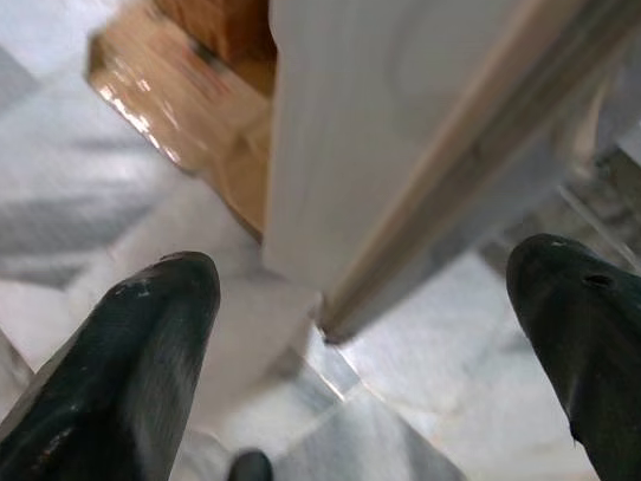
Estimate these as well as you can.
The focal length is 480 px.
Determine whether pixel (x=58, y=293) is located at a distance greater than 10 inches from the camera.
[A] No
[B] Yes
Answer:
[B] Yes
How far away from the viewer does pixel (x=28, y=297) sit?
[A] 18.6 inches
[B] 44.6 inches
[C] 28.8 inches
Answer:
[C] 28.8 inches
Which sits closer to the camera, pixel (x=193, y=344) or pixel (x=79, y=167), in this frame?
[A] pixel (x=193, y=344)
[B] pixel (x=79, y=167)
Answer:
[A] pixel (x=193, y=344)
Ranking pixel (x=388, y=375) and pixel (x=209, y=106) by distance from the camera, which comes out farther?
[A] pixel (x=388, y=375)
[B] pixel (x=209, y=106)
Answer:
[B] pixel (x=209, y=106)
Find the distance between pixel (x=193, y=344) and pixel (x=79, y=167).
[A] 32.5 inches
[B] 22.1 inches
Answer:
[A] 32.5 inches
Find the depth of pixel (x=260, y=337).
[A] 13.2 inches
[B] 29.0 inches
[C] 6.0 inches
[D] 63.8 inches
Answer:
[B] 29.0 inches
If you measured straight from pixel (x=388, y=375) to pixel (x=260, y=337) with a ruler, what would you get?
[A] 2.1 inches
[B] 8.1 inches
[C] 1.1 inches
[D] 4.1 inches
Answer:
[B] 8.1 inches
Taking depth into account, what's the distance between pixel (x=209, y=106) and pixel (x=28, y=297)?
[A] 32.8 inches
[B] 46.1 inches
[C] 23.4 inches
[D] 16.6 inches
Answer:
[D] 16.6 inches
